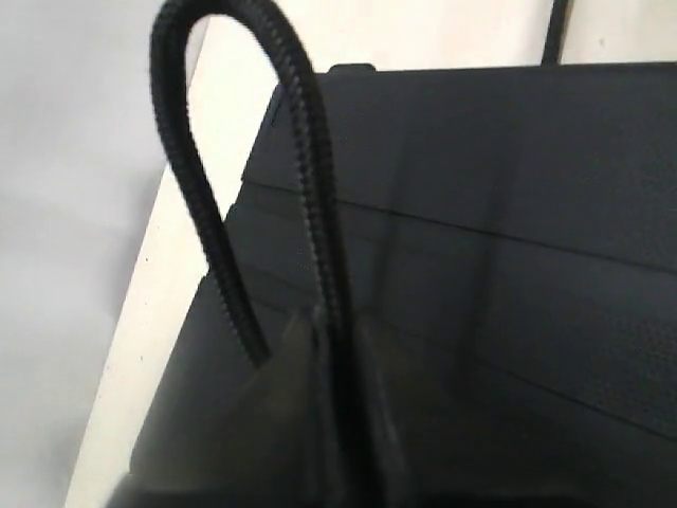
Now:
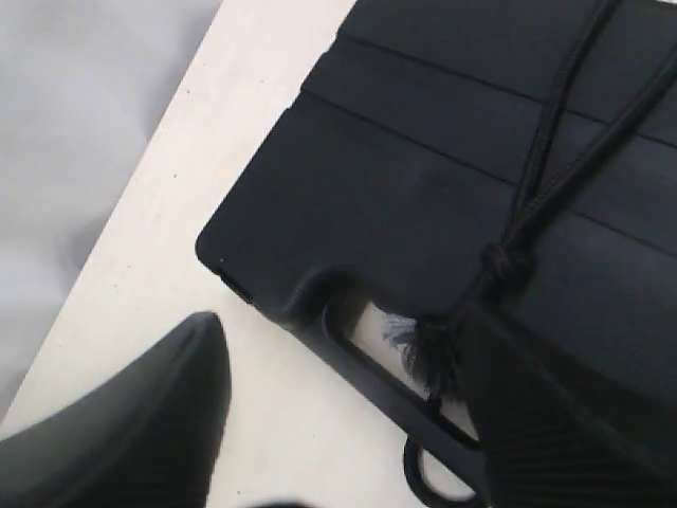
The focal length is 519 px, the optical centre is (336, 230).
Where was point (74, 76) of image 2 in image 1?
[16, 282]
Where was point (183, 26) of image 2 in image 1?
[133, 196]
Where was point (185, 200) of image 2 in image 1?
[152, 384]
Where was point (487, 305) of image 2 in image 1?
on the gripper
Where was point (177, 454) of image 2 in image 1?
on the gripper
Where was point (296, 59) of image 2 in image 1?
hidden
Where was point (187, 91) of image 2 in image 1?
[146, 260]
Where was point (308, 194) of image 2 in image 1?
[229, 385]
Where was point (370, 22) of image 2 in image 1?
[272, 164]
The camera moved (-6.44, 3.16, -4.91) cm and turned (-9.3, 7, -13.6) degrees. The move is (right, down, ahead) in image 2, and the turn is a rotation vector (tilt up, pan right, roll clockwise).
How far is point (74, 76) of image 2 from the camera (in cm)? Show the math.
Same point in image 1: (16, 282)
Lens distortion: small
Without the rotation = (16, 282) rotated by (9.3, -7, 13.6) degrees = (-76, 107)
Disparity in x = -76 - 74 = -150 px
Pixels from centre = -76 - 336 = -412 px
Depth = (focal length * move right - pixels from centre * move ahead) / disparity = (519 * (-6.44) - (-412) * (-4.91)) / (-150) = (-3342.36 - 2022.92) / (-150) = -5365.28 / (-150) = 35.8 cm
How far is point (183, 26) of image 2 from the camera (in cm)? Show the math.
Same point in image 1: (133, 196)
Lens distortion: small
Without the rotation = (133, 196) rotated by (9.3, -7, 13.6) degrees = (74, 46)
Disparity in x = 74 - 183 = -109 px
Pixels from centre = 74 - 336 = -262 px
Depth = (focal length * move right - pixels from centre * move ahead) / disparity = (519 * (-6.44) - (-262) * (-4.91)) / (-109) = (-3342.36 - 1286.42) / (-109) = -4628.78 / (-109) = 42.5 cm
